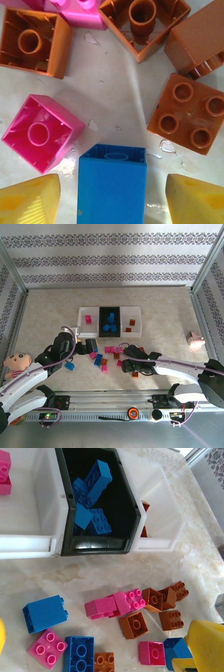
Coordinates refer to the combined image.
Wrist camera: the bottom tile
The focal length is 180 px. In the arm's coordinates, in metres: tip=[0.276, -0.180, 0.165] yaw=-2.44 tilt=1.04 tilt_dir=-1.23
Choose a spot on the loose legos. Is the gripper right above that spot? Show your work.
Loose legos: pixel (126, 611)
Going straight down, the gripper lands at: (30, 643)
Offset right in the picture ≈ 0.118 m
Offset up in the picture ≈ 0.044 m
Picture right, in the arm's axes = (cos(yaw), sin(yaw)) = (cos(-2.44), sin(-2.44)) = (-0.764, -0.645)
Picture up, in the arm's axes = (-sin(yaw), cos(yaw)) = (0.645, -0.764)
Move = offset right × picture right + offset up × picture up = 0.118 × (-0.764, -0.645) + 0.044 × (0.645, -0.764) = (-0.062, -0.110) m
Goal = tip + move = (0.276, -0.180) + (-0.062, -0.110) = (0.214, -0.290) m
Distance to move = √((-0.062)² + (-0.110)²) = 0.126 m
Lined up (within 0.02 m)? 0.126 ≥ 0.02, so no
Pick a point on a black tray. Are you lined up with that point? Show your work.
Black tray: pixel (93, 546)
Going straight down, the gripper lands at: (30, 643)
Offset right in the picture ≈ 0.061 m
Offset up in the picture ≈ 0.130 m
Picture right, in the arm's axes = (cos(yaw), sin(yaw)) = (cos(-2.44), sin(-2.44)) = (-0.764, -0.645)
Picture up, in the arm's axes = (-sin(yaw), cos(yaw)) = (0.645, -0.764)
Move = offset right × picture right + offset up × picture up = 0.061 × (-0.764, -0.645) + 0.130 × (0.645, -0.764) = (0.037, -0.139) m
Goal = tip + move = (0.276, -0.180) + (0.037, -0.139) = (0.313, -0.319) m
Distance to move = √(0.037² + (-0.139)²) = 0.144 m
Lined up (within 0.02 m)? 0.144 ≥ 0.02, so no
